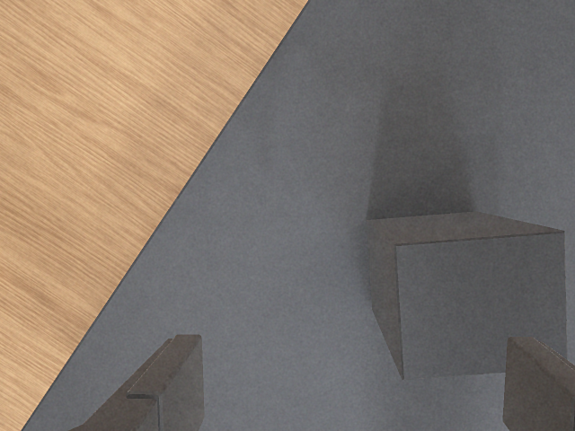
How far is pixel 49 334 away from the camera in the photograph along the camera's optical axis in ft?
3.990

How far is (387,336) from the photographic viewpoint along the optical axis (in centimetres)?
20.7

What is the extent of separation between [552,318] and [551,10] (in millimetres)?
192

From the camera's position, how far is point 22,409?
1.244 metres

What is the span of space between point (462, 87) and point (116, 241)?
3.624ft

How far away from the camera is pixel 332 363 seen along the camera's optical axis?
273 millimetres

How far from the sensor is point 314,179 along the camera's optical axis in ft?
0.861

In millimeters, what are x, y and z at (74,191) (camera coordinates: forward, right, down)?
(1171, -584, -65)

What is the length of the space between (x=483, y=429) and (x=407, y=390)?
0.195 ft

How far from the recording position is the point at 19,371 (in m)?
1.233

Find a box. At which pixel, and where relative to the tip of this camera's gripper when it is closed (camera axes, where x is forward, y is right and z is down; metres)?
(464, 290), offset (0.048, 0.055, -0.017)

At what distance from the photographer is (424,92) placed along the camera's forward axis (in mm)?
252

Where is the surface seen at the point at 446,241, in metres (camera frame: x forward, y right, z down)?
(0.167, 0.066, 0.011)

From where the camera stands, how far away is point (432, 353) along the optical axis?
0.564 ft
